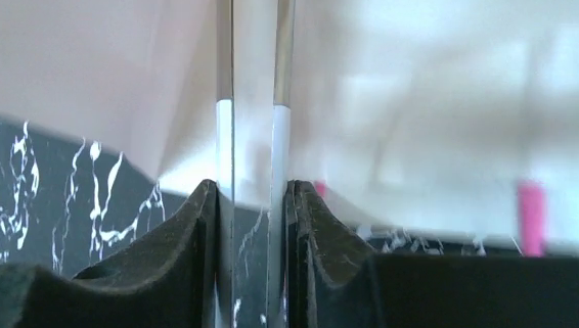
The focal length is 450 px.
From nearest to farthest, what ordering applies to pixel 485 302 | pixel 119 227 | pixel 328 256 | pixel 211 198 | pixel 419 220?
pixel 485 302 < pixel 328 256 < pixel 211 198 < pixel 419 220 < pixel 119 227

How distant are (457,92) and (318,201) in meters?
0.10

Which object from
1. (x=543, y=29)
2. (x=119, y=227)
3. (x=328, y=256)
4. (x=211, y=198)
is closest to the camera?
(x=328, y=256)

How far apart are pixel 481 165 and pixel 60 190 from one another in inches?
12.03

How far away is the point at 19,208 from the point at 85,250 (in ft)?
0.33

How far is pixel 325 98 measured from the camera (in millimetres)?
206

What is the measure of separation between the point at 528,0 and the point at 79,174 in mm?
308

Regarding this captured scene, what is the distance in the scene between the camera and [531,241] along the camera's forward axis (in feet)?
0.57

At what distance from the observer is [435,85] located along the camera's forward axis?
7.54 inches

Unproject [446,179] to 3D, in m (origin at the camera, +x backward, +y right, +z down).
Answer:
(-0.190, 0.067, 0.006)

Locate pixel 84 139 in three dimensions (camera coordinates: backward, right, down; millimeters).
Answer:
(-326, -153, -18)

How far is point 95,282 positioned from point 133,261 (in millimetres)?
16

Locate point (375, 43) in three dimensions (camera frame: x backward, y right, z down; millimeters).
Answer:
(-199, 39, -55)

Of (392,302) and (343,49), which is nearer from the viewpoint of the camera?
(392,302)

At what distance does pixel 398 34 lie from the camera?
195mm

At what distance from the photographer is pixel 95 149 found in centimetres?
31.9

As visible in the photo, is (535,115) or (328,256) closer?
(328,256)

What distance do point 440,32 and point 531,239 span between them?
3.61 inches

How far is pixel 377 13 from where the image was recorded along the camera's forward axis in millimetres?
196

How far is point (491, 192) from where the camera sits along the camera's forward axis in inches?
7.12

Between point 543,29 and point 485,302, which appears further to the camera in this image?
point 543,29

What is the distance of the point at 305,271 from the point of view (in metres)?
0.11

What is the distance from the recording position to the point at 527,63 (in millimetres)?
173
